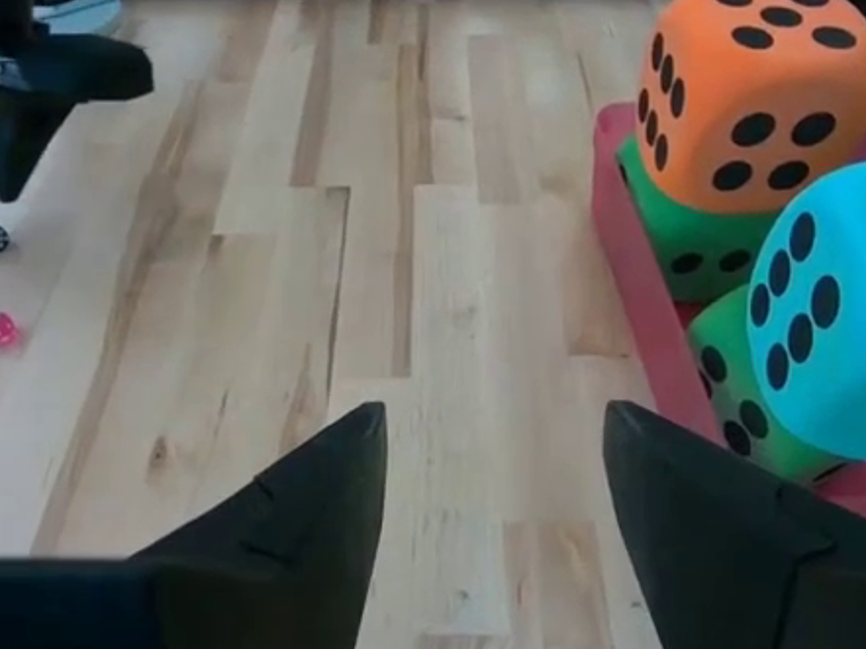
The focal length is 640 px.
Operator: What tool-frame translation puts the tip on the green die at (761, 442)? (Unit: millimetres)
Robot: 123 millimeters to the right / 85 millimeters down / 133 millimeters forward
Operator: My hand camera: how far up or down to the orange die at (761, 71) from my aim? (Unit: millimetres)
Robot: 60 millimeters up
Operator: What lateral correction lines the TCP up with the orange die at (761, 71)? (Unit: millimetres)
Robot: 114 millimeters to the right
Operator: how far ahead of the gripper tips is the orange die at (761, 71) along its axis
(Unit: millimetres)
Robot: 168 millimeters
